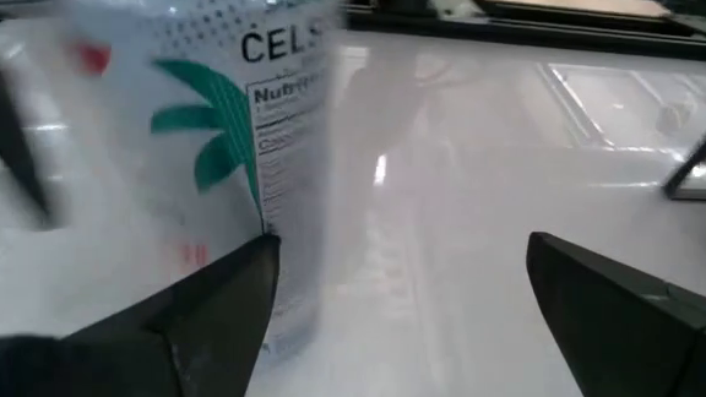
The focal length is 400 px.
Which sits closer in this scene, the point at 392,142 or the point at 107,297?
the point at 107,297

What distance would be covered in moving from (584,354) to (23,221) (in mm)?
250

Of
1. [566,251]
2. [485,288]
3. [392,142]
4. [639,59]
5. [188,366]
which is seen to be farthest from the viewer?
[639,59]

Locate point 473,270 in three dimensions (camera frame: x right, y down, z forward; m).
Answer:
(0.064, 0.038, 0.209)

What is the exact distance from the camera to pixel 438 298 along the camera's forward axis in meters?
0.196

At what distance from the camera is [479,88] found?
33.6 cm

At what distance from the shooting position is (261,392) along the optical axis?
0.528 ft

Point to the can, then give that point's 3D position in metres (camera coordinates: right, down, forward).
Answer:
[207,155], at (-0.033, -0.010, 0.093)

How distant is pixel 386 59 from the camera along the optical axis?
356 millimetres

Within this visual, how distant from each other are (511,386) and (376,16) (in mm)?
337

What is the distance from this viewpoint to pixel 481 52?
386 mm

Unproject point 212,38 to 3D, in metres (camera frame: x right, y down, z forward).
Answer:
(-0.027, -0.031, 0.077)

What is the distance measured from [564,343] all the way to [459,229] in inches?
5.45

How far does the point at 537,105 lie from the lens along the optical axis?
1.068 ft

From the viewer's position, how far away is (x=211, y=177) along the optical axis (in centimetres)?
9.7

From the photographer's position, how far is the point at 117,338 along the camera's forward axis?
5.6 centimetres

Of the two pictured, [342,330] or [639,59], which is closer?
[342,330]

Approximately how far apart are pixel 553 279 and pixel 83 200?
0.761 feet
